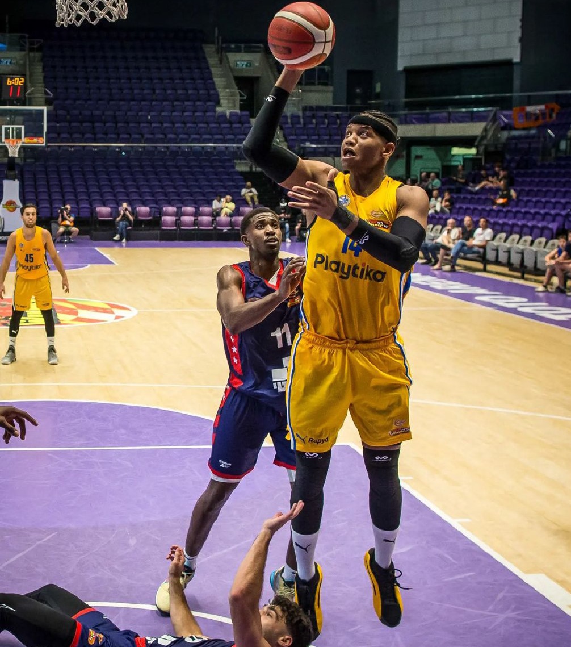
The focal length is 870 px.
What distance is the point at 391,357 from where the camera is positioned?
3566 mm

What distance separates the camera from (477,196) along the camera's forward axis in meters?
22.4

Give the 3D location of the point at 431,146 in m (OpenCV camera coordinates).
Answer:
(4.87, -5.90, 29.11)

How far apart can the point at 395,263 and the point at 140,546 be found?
7.64ft

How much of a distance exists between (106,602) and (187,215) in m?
21.6

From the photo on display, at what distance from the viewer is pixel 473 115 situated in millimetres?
25766

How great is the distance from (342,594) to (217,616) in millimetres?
622

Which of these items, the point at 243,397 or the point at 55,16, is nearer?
the point at 243,397

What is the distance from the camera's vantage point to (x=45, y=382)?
8.35m

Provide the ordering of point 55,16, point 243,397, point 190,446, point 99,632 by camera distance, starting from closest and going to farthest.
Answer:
1. point 99,632
2. point 243,397
3. point 190,446
4. point 55,16

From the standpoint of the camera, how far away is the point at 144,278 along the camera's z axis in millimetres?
16266

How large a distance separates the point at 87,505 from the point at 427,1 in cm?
2706

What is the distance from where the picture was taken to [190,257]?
66.6 ft

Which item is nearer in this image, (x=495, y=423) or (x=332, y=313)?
(x=332, y=313)

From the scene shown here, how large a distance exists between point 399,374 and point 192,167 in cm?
2486

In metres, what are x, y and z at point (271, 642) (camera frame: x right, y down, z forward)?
(-0.04, 0.98, 2.70)

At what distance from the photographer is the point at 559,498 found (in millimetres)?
5469

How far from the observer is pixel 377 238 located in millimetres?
3139

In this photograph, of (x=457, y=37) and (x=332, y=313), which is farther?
(x=457, y=37)

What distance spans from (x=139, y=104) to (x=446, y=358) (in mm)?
21993

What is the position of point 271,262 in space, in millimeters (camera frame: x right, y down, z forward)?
(-68, -288, 4102)

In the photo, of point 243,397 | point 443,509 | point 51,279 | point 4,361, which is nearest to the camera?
point 243,397

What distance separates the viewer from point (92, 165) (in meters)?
26.9
